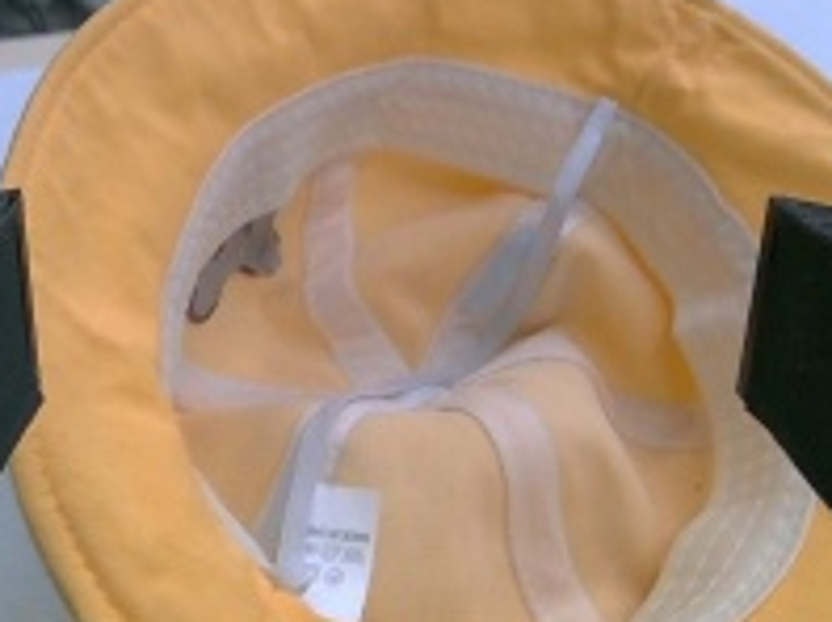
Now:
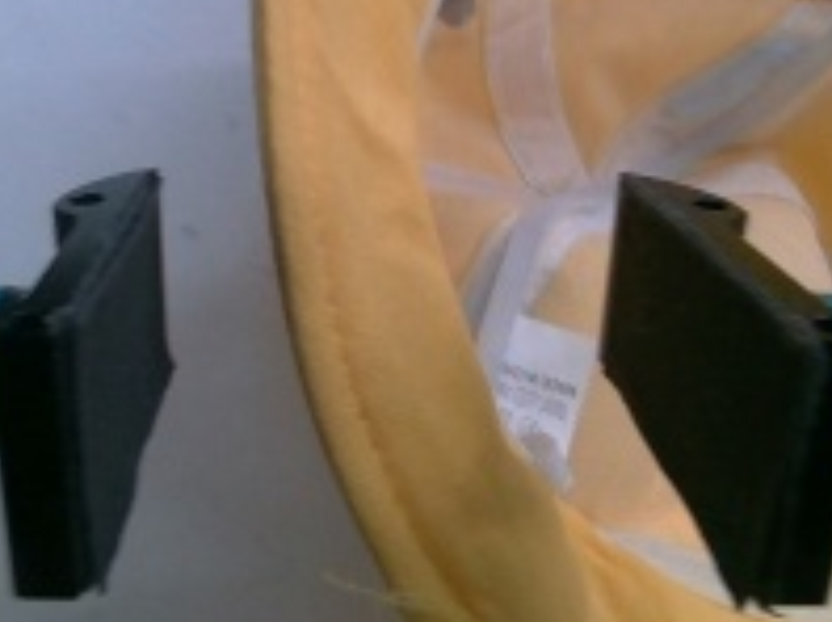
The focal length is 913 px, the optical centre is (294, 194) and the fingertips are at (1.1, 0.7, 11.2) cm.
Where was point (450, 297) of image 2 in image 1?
[172, 441]
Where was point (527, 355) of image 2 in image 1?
[327, 515]
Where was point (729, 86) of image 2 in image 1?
[498, 278]
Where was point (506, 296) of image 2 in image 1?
[306, 472]
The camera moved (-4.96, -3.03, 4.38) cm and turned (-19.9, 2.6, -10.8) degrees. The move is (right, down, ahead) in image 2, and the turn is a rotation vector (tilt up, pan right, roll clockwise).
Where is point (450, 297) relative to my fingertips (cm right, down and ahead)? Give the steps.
In image 1: (172, 441)
Lens distortion: small
With the camera's turn undone = (172, 441) rotated by (19.9, -2.6, 10.8) degrees = (120, 90)
Disparity in x = 120 − 450 = -330 px
Pixels from centre = 120 − 294 = -174 px
Depth = (focal length × move right − pixels from centre × move ahead) / disparity = (913 × (-4.96) − (-174) × 4.38) / (-330) = (-4528.48 − (-762.12)) / (-330) = -3766.36 / (-330) = 11.4 cm
Right of the camera = (x − centre x) × depth / focal length = (450 − 294) × 11.4 / 913 = 1.9 cm
Down from the camera = (y − centre y) × depth / focal length = (297 − 194) × 11.4 / 913 = 1.3 cm
Offset = (right, down, depth) − fingertips = (1.9, 1.3, 11.4) − (1.1, 0.7, 11.2) = (0.8, 0.6, 0.2) cm
If I closed now, would that point be between the fingertips? yes
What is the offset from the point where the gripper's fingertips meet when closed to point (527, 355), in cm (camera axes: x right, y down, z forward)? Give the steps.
In image 1: (327, 515)
Lens distortion: small
With the camera's turn undone = (327, 515) rotated by (19.9, -2.6, 10.8) degrees = (256, 184)
Disparity in x = 256 − 527 = -271 px
Pixels from centre = 256 − 294 = -38 px
Depth = (focal length × move right − pixels from centre × move ahead) / disparity = (913 × (-4.96) − (-38) × 4.38) / (-271) = (-4528.48 − (-166.44)) / (-271) = -4362.04 / (-271) = 16.1 cm
Right of the camera = (x − centre x) × depth / focal length = (527 − 294) × 16.1 / 913 = 4.1 cm
Down from the camera = (y − centre y) × depth / focal length = (355 − 194) × 16.1 / 913 = 2.8 cm
Offset = (right, down, depth) − fingertips = (4.1, 2.8, 16.1) − (1.1, 0.7, 11.2) = (3.0, 2.1, 4.9) cm
If I closed now, would that point be between the fingertips? no
